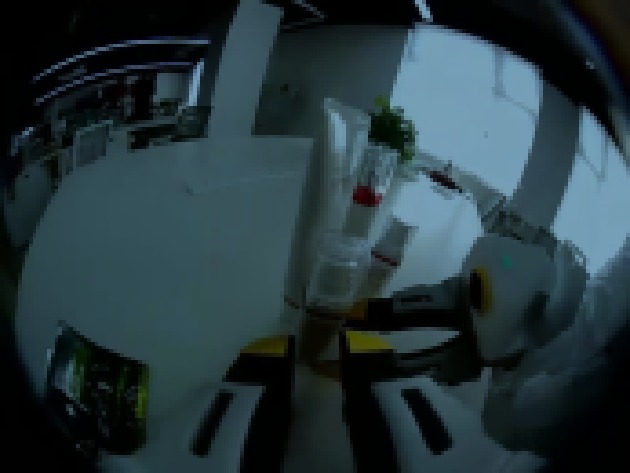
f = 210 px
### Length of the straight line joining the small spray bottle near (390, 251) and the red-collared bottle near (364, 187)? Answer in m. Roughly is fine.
about 0.06m

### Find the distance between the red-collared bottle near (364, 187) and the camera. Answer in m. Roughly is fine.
about 0.17m

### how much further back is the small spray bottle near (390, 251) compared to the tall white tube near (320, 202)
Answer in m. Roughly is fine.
about 0.05m

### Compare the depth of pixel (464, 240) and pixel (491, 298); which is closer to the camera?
pixel (491, 298)

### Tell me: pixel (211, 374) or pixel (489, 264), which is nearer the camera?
pixel (489, 264)

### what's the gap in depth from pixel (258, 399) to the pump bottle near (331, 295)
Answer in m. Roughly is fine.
about 0.07m

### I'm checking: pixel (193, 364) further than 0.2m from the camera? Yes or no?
no

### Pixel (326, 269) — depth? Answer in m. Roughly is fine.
about 0.11m

